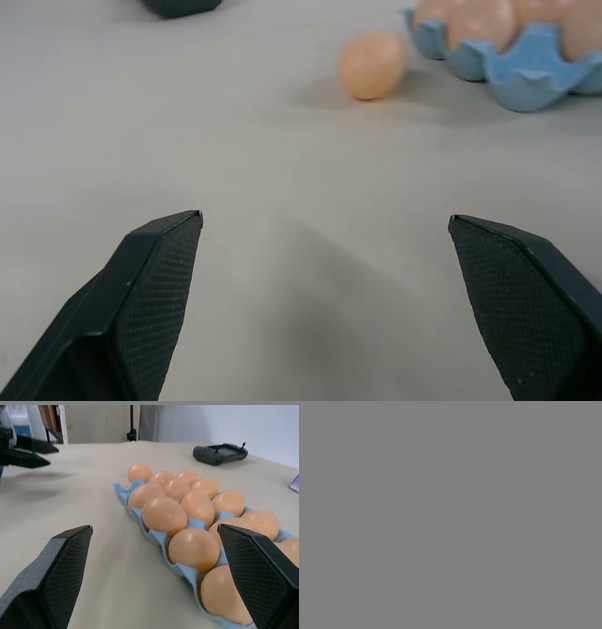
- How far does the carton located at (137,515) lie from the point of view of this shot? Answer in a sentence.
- The camera's distance to the carton located at (137,515) comes out to 218 millimetres.
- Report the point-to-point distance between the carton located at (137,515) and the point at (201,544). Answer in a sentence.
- Measured point to point, the carton located at (137,515) and the point at (201,544) are 84 millimetres apart.
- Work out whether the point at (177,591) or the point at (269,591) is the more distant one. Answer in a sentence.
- In this photo, of the point at (177,591) and the point at (269,591), the more distant one is the point at (177,591).
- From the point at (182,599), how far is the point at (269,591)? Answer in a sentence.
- The vector from the point at (182,599) to the point at (269,591) has a length of 111 millimetres.
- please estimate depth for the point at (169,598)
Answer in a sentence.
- The picture puts the point at (169,598) at a depth of 161 millimetres.
